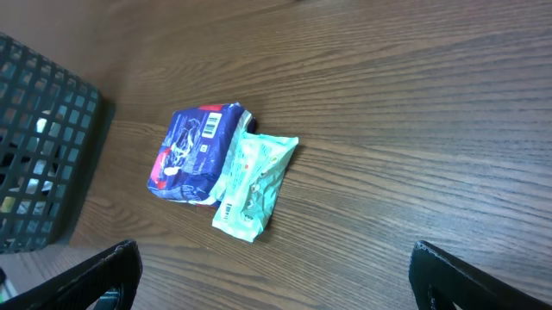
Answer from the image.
[request] Tool tip moves 100 mm along its heading. Still short of the purple packet near (191,170) afterwards?
[A] No
[B] Yes
[reply] B
[request] Measure the sideways offset of the teal packet near (265,151) from the jaws. (in mm)
[reply] left 11 mm
[request] The purple packet near (191,170) is on the left or the right of the end effector?
[A] right
[B] left
[reply] B
[request] How much approach distance remains between the fingertips and the teal packet near (265,151)?
[A] 74 mm
[B] 127 mm
[C] 220 mm
[reply] C
